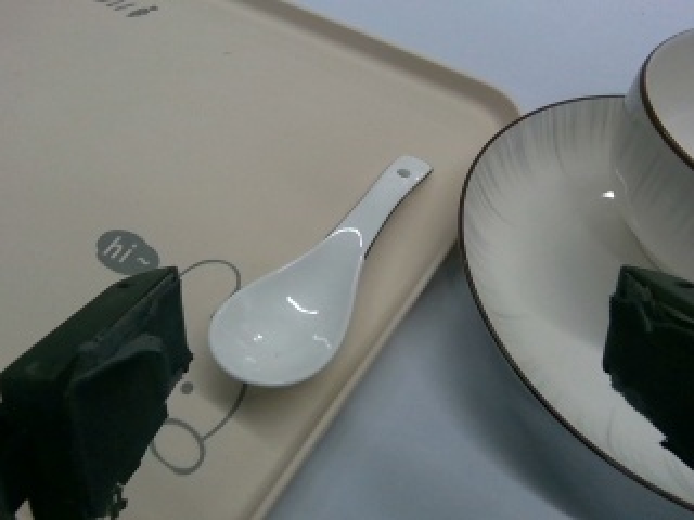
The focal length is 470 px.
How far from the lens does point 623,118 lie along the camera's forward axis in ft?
0.551

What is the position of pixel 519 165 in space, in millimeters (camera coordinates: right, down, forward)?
(77, -42, 210)

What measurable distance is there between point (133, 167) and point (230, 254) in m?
0.074

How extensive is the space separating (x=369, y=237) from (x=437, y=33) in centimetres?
17.8

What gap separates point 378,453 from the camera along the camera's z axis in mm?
162

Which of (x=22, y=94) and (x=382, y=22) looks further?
(x=382, y=22)

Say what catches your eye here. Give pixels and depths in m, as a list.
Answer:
- plate (534, 237): 0.201 m
- spoon (309, 297): 0.181 m

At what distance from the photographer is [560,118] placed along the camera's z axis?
8.49 inches

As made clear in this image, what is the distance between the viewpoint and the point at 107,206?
8.58 inches

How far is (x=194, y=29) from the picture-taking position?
296 mm

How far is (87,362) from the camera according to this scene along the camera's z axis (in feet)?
0.206

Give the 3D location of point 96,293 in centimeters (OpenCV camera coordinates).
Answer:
(-10.2, 1.4, 19.4)

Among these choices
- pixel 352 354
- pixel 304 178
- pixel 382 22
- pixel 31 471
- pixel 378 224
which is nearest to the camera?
pixel 31 471

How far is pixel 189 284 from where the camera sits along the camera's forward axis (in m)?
0.196

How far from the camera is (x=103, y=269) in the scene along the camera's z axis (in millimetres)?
200

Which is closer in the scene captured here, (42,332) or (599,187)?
(42,332)

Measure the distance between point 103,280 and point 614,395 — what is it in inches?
8.00

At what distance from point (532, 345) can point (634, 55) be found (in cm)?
22.8
